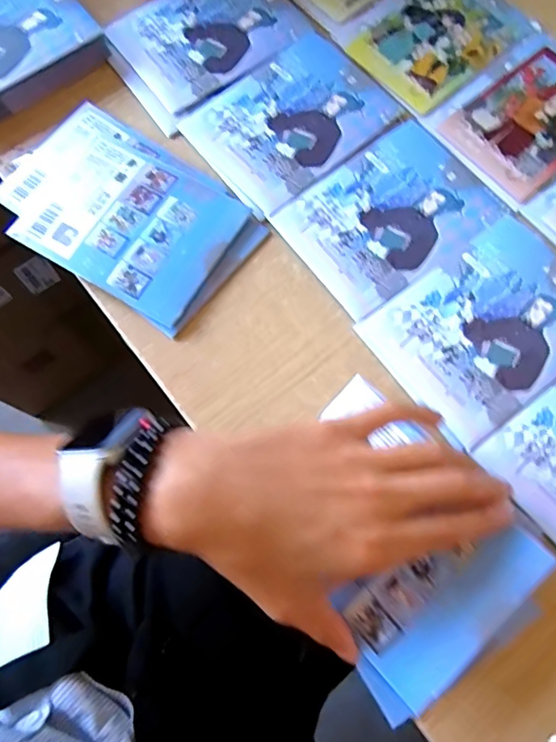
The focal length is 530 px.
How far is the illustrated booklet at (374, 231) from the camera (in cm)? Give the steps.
Edges: (312, 271), (460, 161)
Actual size ≈ 13.5 cm
Size in the image = sqrt((460 - 312)^2 + (271 - 161)^2) = 184 px
Distance from the camera = focal length * actual size / size in the image = 530 * 13.5 / 184 = 38.9 cm
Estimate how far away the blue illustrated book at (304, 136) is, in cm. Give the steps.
Edges: (218, 175), (360, 69)
Actual size ≈ 13.8 cm
Size in the image = sqrt((360 - 218)^2 + (175 - 69)^2) = 177 px
Distance from the camera = focal length * actual size / size in the image = 530 * 13.8 / 177 = 41.3 cm
